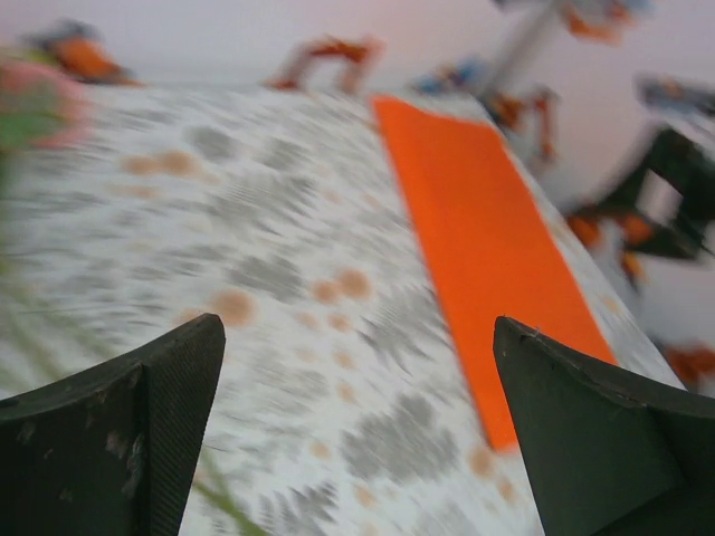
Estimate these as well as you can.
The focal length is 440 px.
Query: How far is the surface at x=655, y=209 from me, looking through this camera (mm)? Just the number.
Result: 728
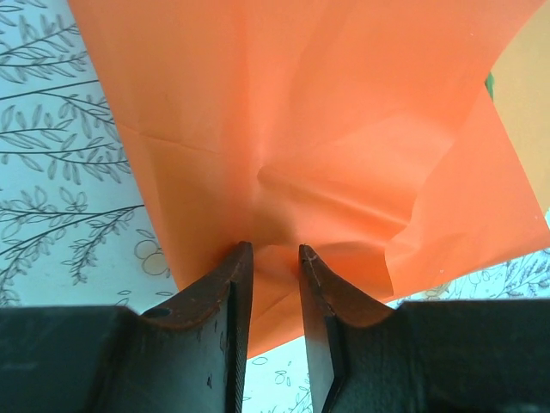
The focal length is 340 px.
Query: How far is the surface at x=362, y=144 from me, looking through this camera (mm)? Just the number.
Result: 158
